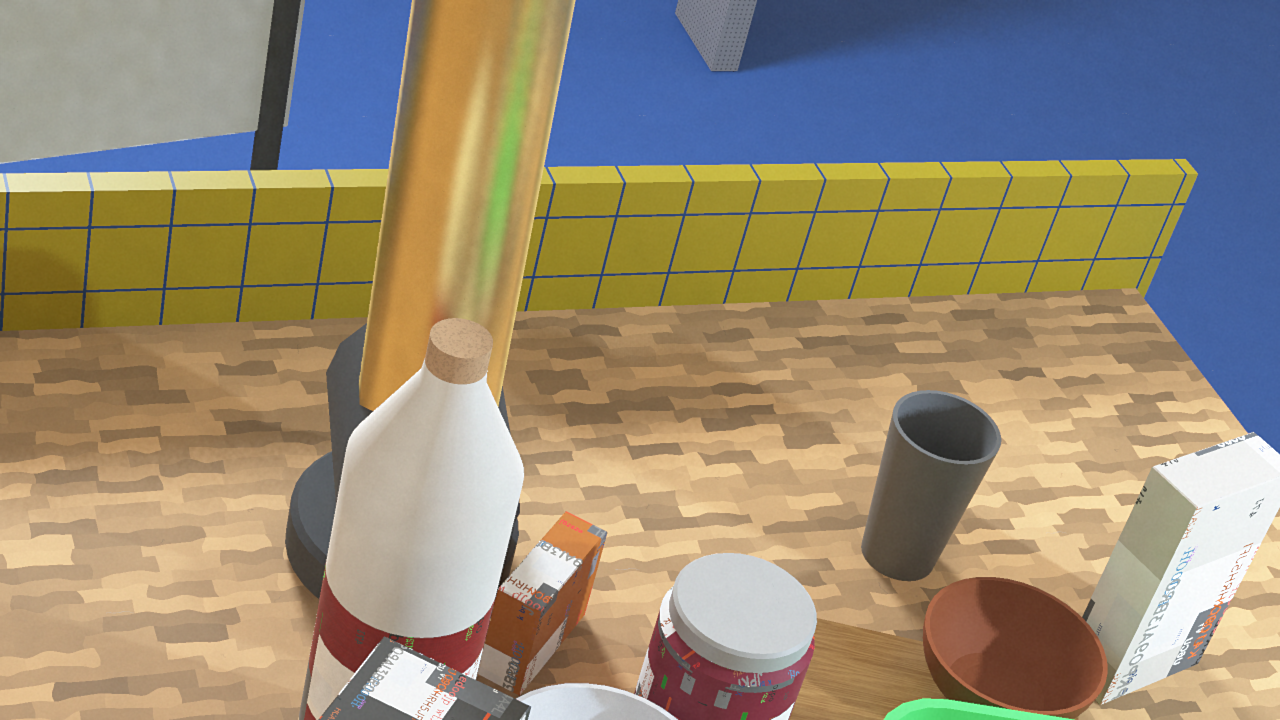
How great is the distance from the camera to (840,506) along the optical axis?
59.70 inches

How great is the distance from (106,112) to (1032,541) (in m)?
1.105

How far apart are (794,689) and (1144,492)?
252mm

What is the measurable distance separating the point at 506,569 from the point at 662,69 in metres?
2.501

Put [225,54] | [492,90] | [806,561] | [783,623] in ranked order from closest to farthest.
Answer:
[492,90] → [783,623] → [806,561] → [225,54]

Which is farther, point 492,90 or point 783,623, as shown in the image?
point 783,623

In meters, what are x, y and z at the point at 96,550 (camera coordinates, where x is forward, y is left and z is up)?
(1.339, 0.321, -0.113)

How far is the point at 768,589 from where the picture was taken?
127.5cm

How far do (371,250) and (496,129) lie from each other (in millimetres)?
391

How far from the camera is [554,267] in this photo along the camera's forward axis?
1.593 m

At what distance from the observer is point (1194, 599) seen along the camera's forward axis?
4.588ft

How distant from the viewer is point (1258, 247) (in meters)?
3.747

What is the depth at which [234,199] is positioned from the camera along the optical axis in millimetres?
1466

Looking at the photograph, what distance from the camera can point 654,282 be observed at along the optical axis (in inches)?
64.32

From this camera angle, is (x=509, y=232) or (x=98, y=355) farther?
(x=98, y=355)

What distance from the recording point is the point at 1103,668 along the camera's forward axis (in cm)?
137.5

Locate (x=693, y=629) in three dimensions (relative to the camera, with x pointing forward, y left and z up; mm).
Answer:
(1239, -29, -148)
